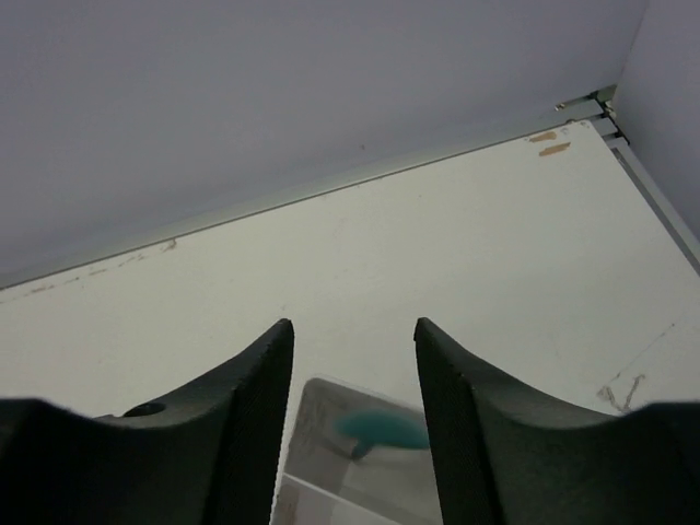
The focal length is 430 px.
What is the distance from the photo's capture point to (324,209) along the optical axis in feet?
1.432

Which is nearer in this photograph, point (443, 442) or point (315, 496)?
point (443, 442)

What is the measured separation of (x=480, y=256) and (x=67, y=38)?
0.359 metres

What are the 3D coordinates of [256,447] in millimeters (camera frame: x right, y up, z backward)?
(-23, -40, -97)

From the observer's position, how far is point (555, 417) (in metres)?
0.064

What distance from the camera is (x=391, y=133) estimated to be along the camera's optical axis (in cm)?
44.4

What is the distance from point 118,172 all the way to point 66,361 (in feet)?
0.623

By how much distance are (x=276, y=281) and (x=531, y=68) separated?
0.317 meters

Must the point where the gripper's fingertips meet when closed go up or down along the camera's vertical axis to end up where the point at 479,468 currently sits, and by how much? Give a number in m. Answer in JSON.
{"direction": "down", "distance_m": 0.018}

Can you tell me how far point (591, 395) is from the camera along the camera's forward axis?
303 millimetres

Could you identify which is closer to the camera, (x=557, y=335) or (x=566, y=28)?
(x=557, y=335)

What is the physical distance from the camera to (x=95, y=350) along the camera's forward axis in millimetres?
409

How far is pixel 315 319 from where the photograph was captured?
1.240ft

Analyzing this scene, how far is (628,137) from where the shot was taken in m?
0.445

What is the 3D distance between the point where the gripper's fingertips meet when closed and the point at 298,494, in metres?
0.136

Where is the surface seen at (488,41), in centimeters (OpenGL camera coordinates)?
(11.4, 20.1, -37.5)

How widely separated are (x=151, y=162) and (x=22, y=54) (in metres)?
0.125

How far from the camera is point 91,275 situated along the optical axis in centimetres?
45.8

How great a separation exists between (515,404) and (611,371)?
0.929 ft

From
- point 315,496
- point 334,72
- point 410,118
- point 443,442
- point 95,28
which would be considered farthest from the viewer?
point 410,118

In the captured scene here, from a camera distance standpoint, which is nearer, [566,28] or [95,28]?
[95,28]

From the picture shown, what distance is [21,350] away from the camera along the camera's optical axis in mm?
428

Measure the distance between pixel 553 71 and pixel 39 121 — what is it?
0.468 metres

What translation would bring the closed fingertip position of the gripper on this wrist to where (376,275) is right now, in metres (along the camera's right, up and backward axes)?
(0.018, 0.013, -0.238)

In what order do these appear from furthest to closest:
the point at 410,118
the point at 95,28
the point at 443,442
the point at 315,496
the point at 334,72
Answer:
the point at 410,118 → the point at 334,72 → the point at 95,28 → the point at 315,496 → the point at 443,442

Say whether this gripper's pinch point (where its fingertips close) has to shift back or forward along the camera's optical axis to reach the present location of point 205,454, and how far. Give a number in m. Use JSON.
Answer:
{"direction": "back", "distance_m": 0.084}

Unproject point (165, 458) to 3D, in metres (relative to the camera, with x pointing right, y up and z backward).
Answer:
(-0.024, -0.023, -0.053)
